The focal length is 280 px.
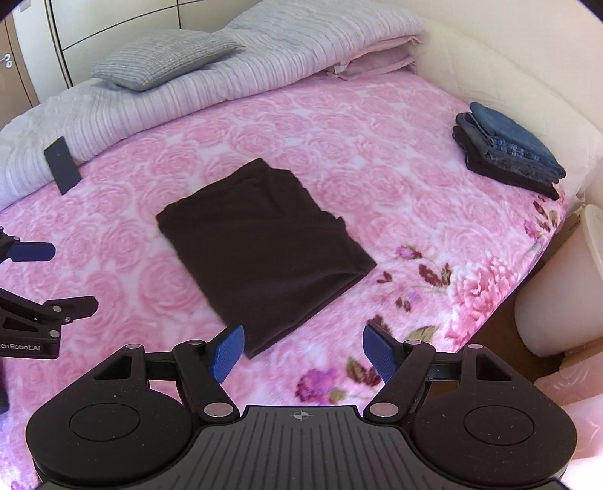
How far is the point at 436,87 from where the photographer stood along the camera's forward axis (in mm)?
864

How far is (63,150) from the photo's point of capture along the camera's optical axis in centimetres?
51.5

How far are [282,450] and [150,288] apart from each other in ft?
1.413

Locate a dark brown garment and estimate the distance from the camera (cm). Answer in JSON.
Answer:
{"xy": [264, 249], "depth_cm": 45.5}

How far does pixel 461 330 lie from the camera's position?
1.270ft

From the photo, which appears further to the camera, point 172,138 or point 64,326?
point 172,138

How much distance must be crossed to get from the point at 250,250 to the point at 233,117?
41.8 centimetres

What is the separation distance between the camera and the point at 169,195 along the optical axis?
0.516m

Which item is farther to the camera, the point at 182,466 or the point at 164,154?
the point at 164,154

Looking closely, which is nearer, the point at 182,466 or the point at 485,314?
the point at 182,466

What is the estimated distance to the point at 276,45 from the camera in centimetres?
68.0

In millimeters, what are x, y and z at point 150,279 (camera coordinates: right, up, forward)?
(-228, -31, 422)

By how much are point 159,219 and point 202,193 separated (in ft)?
0.313

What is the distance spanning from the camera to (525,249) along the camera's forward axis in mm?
465

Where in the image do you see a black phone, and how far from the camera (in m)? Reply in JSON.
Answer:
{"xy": [62, 164], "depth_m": 0.518}

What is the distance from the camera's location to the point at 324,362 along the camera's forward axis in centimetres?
36.8

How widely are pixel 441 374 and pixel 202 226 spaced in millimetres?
460

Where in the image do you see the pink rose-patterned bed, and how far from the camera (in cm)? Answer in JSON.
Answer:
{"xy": [339, 143], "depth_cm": 60.2}

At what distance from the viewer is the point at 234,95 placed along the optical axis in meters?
0.699

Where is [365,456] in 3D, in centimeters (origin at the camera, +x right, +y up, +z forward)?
(1.4, -3.7, 4.3)
